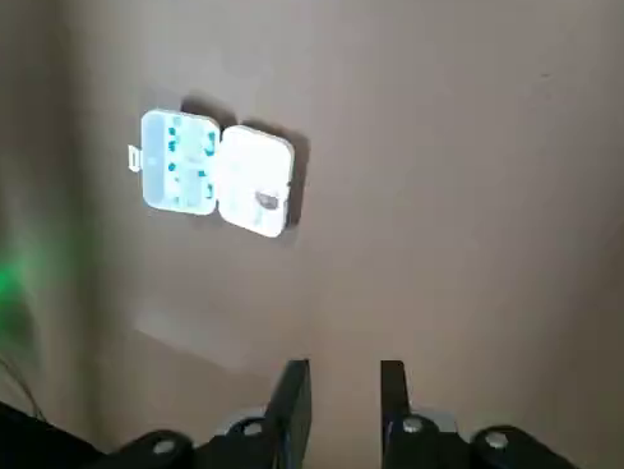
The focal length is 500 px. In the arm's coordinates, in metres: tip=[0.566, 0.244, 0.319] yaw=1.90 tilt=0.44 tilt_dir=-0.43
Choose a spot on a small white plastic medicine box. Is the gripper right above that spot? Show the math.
Small white plastic medicine box: pixel (192, 169)
Where the gripper would land: (477, 124)
Error right in the image ≈ -0.290 m
Error up in the image ≈ -0.063 m
Image right, in the arm's axes = (cos(yaw), sin(yaw)) = (cos(1.90), sin(1.90)) = (-0.323, 0.946)
Image up, in the arm's axes = (-sin(yaw), cos(yaw)) = (-0.946, -0.323)
Move = error right × image right + error up × image up = -0.290 × (-0.323, 0.946) + (-0.063) × (-0.946, -0.323) = (0.153, -0.254) m
Target = tip + move = (0.566, 0.244) + (0.153, -0.254) = (0.719, -0.010) m
Distance to move = √(0.153² + (-0.254)²) = 0.297 m
Lined up (within 0.02 m)? 0.297 ≥ 0.02, so no
